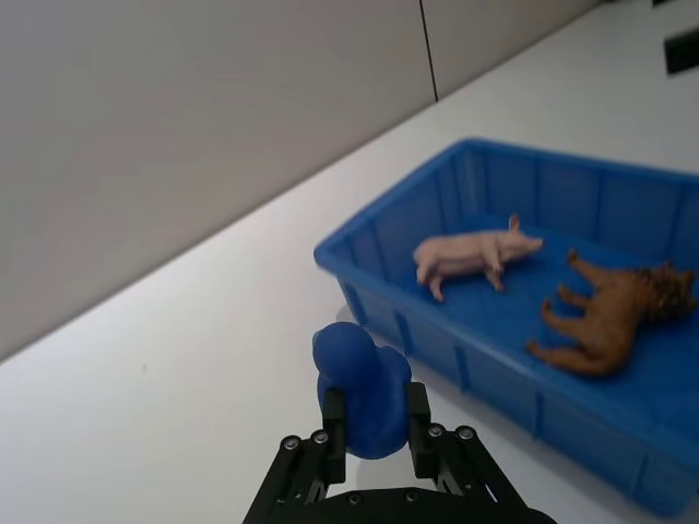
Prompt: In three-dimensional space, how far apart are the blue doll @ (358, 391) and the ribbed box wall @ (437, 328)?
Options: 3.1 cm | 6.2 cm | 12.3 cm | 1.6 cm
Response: 6.2 cm

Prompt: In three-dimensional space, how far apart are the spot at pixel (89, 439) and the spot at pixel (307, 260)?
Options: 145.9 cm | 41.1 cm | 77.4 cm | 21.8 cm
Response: 21.8 cm

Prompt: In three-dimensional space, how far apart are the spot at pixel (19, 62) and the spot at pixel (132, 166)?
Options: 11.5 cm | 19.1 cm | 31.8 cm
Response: 11.5 cm

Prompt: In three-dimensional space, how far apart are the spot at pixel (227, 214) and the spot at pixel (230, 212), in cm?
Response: 0.4 cm

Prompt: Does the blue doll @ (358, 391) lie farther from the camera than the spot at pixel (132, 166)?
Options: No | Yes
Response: No

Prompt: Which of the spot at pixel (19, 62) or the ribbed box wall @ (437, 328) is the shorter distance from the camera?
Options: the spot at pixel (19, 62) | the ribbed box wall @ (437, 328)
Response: the ribbed box wall @ (437, 328)

